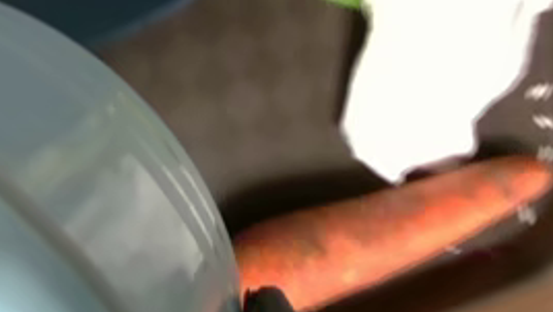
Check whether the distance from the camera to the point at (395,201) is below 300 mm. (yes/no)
yes
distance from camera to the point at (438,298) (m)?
0.257
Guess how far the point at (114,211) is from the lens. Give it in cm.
7.3
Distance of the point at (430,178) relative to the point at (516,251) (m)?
0.060
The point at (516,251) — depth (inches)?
10.6
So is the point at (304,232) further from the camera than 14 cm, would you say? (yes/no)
yes
